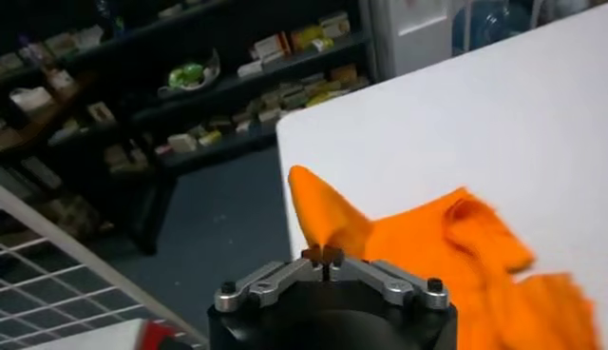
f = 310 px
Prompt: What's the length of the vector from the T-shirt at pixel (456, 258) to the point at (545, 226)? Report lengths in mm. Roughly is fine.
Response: 96 millimeters

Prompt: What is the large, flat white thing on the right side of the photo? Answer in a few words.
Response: A white tabletop

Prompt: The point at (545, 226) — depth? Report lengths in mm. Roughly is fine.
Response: 316 millimeters

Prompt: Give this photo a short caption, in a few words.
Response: Gripper pinching bright fabric by a table

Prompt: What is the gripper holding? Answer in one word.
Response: Cloth

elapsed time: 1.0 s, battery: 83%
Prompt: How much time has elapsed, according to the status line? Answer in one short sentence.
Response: The elapsed time is 1.0 s.

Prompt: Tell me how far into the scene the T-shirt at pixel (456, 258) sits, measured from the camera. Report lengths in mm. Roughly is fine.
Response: 320 millimeters

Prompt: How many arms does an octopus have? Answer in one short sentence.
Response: An octopus has eight arms.

